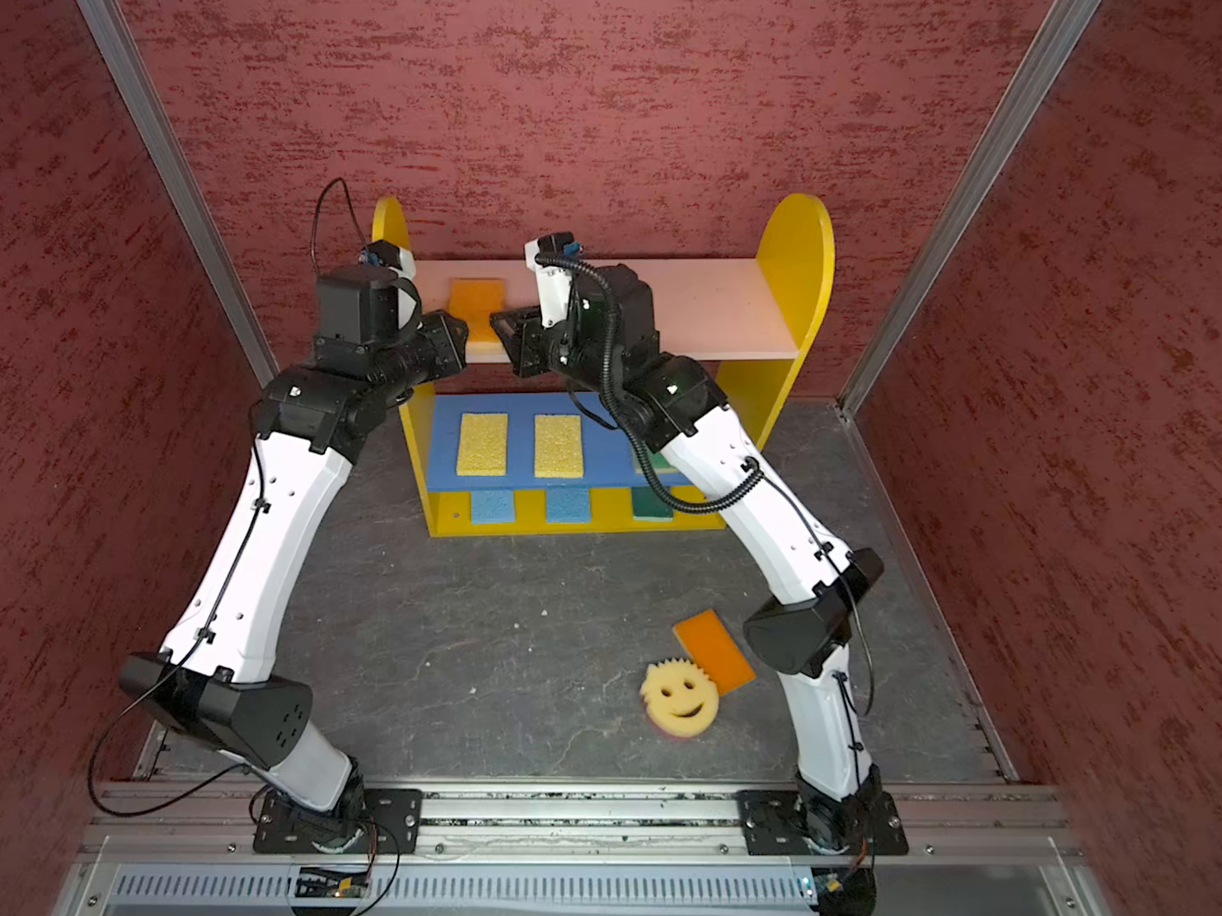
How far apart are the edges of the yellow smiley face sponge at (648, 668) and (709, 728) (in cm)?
10.8
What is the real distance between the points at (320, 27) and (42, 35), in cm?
30.5
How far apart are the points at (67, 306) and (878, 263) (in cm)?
120.6
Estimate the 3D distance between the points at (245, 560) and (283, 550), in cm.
2.6
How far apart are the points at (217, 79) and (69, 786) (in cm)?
93.0
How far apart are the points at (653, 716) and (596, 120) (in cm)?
83.6
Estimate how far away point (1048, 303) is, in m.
0.797
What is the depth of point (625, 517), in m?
1.037
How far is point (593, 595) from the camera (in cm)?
96.5
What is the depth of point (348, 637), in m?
0.912
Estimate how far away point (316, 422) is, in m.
0.465
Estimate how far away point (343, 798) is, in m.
0.653
